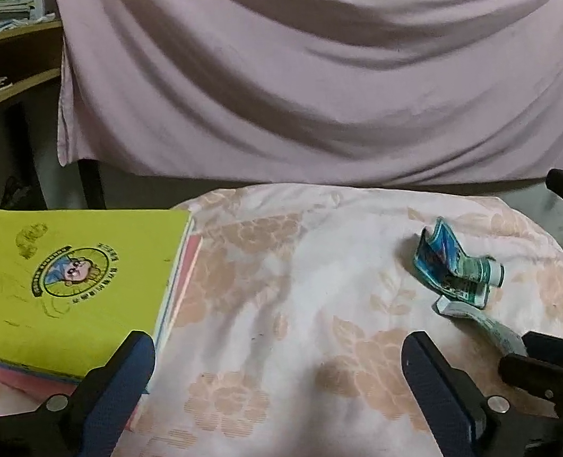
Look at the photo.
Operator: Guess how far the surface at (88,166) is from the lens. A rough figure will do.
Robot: 35 inches.
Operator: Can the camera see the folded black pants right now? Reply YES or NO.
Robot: NO.
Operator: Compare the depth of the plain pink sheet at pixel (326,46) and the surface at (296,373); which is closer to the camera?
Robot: The surface at (296,373).
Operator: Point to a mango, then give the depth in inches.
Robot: Not found.
